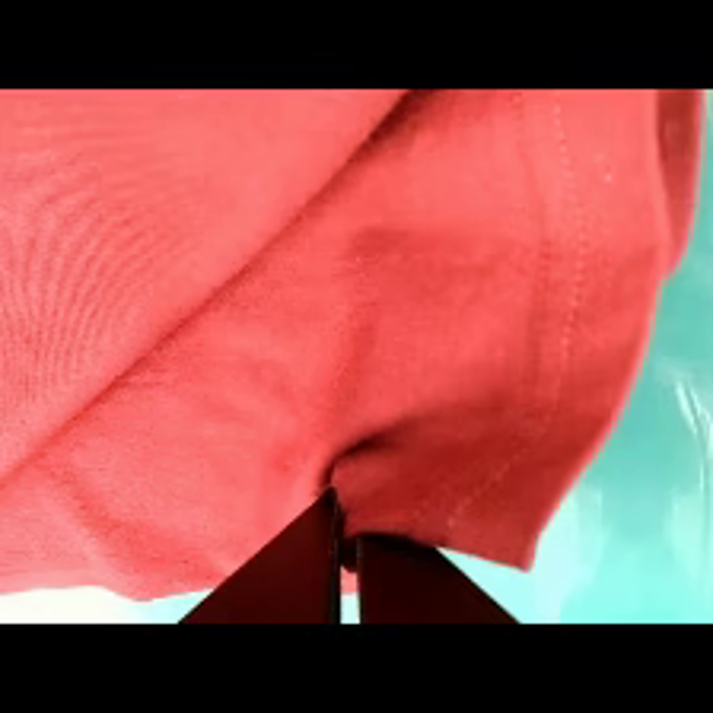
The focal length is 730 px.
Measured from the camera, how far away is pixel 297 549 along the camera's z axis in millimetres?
131

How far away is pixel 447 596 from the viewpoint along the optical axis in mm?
112

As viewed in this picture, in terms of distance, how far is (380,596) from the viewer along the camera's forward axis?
11.4cm

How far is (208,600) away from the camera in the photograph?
11.2cm

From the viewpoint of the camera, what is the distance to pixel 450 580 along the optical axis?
117mm

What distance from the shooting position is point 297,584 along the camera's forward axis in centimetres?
11.7

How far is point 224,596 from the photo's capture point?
11.3cm
